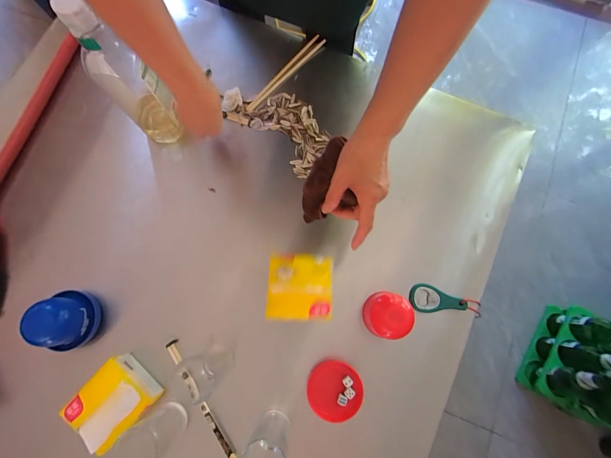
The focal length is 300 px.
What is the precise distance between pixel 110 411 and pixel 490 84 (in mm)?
1407

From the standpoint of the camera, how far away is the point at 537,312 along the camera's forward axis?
2.919ft

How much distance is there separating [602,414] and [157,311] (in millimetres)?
1120

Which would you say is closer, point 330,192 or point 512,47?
point 330,192

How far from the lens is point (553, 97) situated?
101.4 cm

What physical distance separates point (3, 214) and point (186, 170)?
43.1 cm

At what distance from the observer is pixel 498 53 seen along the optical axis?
1.101 m

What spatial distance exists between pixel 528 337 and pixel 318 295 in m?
0.833

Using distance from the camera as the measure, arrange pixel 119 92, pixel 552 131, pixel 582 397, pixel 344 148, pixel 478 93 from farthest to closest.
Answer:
pixel 478 93 → pixel 552 131 → pixel 582 397 → pixel 119 92 → pixel 344 148

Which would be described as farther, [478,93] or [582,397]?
[478,93]

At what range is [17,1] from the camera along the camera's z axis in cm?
112.6

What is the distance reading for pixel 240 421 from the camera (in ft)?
1.573

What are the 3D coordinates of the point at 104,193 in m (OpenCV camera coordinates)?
(-0.486, -0.086, 0.719)

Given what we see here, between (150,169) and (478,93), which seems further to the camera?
(478,93)

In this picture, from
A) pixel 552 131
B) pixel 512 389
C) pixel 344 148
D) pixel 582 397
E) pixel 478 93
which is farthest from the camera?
pixel 478 93

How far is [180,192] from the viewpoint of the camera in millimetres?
871

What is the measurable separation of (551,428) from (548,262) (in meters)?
0.467

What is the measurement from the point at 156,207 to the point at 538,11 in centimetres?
146.7

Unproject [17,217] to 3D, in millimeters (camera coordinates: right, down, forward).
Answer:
(-523, -20, 539)

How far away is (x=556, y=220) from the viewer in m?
0.951

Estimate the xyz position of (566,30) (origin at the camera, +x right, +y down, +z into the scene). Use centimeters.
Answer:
(90.7, -69.1, 103.5)

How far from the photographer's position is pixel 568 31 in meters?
1.032

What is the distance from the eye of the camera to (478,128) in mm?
877
